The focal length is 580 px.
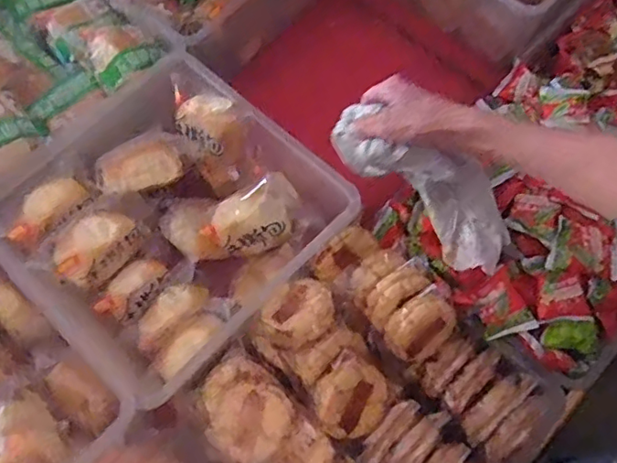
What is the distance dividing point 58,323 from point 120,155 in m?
0.184

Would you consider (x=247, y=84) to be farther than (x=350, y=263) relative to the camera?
Yes

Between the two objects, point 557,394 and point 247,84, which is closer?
point 557,394

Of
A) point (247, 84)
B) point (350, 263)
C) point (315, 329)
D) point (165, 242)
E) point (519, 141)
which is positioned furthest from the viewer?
point (247, 84)

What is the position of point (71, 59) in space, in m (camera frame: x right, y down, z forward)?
(-0.291, -0.211, 0.727)

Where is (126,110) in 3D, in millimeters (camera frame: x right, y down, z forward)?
(-207, -138, 671)

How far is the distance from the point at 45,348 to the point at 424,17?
65.0 centimetres

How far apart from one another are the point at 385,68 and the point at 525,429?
0.580 m

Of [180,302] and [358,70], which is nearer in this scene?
[180,302]

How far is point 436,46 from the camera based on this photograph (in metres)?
0.851

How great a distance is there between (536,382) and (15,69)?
65.8cm

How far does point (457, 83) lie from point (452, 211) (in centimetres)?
37.7

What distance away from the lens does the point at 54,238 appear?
631 millimetres

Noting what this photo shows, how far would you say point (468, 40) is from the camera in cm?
80.5

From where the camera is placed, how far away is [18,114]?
2.104 ft

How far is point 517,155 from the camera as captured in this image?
0.462 metres

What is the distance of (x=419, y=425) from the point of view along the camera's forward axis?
58.0cm

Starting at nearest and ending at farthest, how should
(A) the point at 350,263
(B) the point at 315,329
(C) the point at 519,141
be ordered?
1. (C) the point at 519,141
2. (B) the point at 315,329
3. (A) the point at 350,263

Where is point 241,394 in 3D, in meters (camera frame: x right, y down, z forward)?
(-0.062, 0.152, 0.545)

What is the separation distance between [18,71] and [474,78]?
0.601 meters

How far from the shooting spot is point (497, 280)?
59.4cm

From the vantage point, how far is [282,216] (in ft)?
2.103

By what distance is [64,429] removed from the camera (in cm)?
59.2
